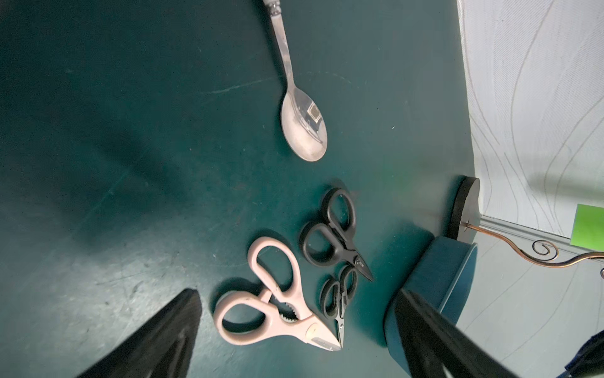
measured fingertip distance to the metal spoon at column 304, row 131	4.0in.
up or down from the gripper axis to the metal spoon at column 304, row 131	Up.
